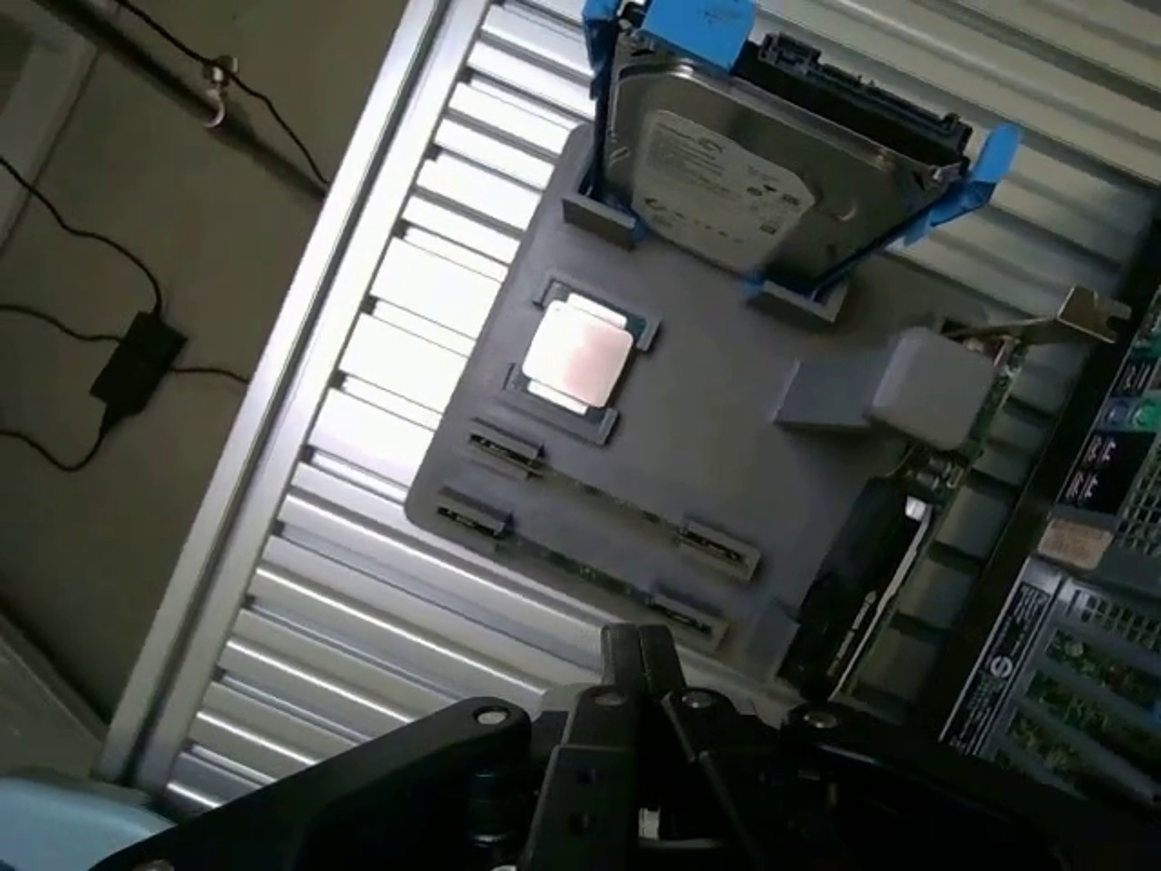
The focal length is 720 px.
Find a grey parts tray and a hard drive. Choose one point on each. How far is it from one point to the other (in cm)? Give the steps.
Grey parts tray: pixel (659, 503), depth ~ 33.9 cm
Hard drive: pixel (784, 167), depth ~ 21.4 cm
Gap in the image plane ~ 11.4 cm
Depth gap = 33.9 - 21.4 = 12.5 cm
Total distance = sqrt(gap in the image plane**2 + depth gap**2) = sqrt(11.4**2 + 12.5**2) = 16.9 cm
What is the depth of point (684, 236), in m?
0.312
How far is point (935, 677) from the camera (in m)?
0.333
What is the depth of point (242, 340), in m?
1.189
